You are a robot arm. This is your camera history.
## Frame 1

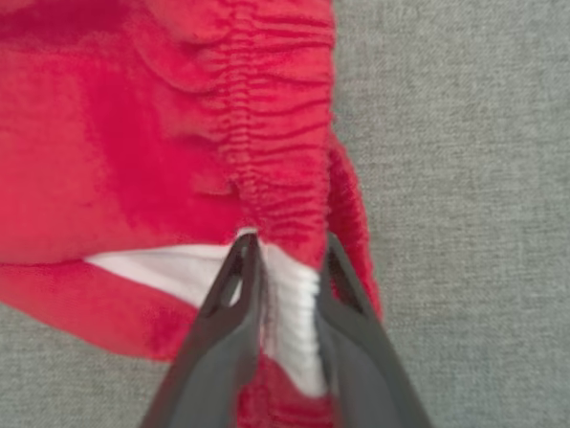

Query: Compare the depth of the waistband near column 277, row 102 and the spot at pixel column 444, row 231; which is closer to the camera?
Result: waistband near column 277, row 102
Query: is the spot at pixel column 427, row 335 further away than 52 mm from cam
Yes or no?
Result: Yes.
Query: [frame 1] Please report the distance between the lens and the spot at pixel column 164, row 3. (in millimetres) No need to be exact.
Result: 90
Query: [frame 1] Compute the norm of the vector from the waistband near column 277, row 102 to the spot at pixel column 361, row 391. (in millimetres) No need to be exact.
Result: 55
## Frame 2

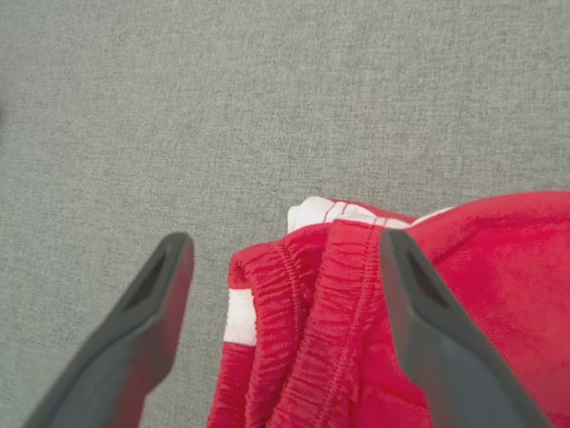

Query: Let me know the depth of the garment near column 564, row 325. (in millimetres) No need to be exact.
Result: 135
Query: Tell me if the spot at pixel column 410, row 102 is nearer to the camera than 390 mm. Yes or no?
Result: Yes.
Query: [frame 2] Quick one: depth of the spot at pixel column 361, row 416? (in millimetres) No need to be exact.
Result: 159
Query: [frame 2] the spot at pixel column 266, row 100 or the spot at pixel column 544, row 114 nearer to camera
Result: spot at pixel column 544, row 114
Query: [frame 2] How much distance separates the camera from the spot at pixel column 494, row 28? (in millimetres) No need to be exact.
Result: 206
